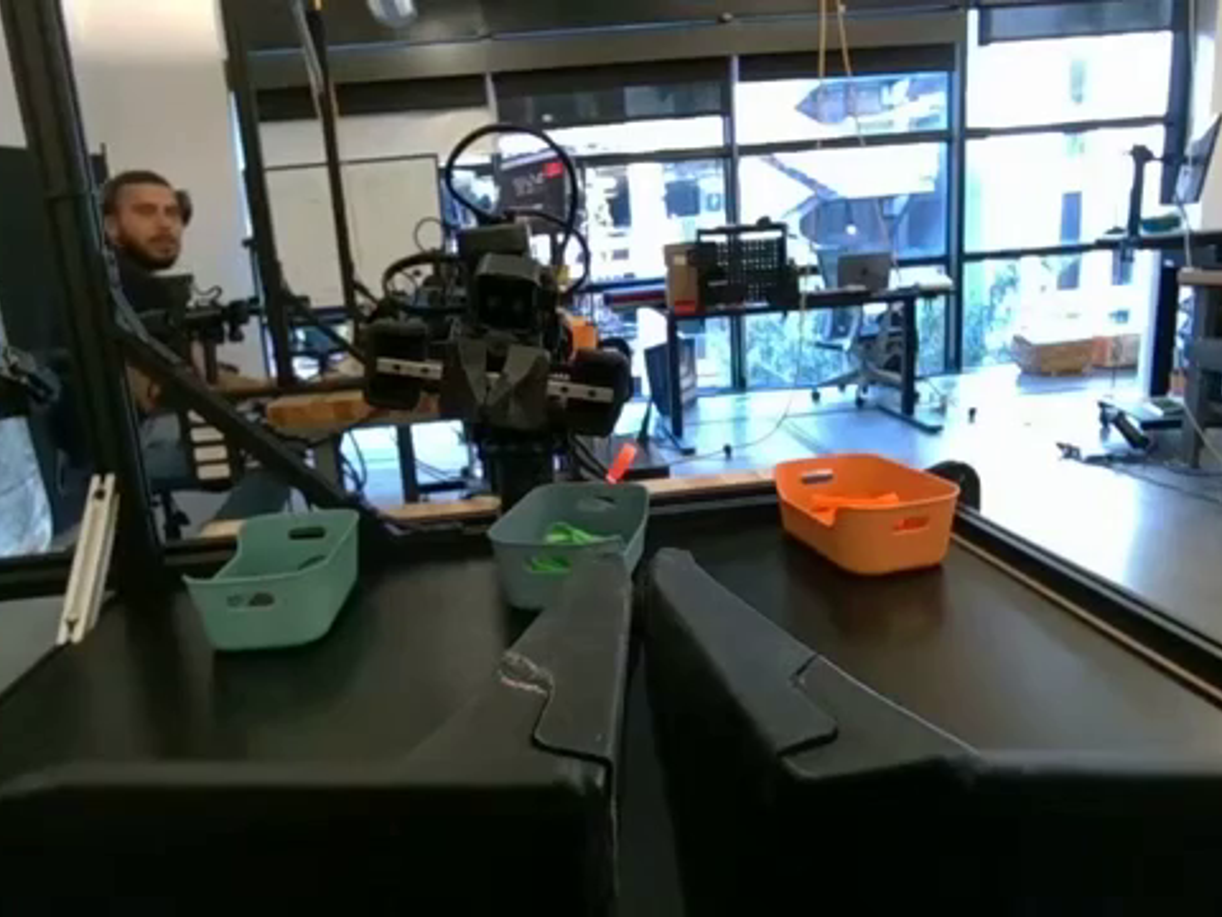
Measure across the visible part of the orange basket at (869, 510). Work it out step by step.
Physical size ≈ 13.6 cm
Opposite edges: (782, 514), (953, 514)
Apparent size = 953 - 782 = 171 px
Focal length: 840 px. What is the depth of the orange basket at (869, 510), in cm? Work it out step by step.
Distance from the camera = focal length * physical size / apparent size = 840 * 13.6 / 171 = 66.8 cm
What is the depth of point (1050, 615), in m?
0.551
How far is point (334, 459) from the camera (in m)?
1.809
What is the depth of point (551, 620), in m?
0.083
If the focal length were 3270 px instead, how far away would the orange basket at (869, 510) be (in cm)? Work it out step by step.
Distance from the camera = focal length * physical size / apparent size = 3270 * 13.6 / 171 = 260.1 cm
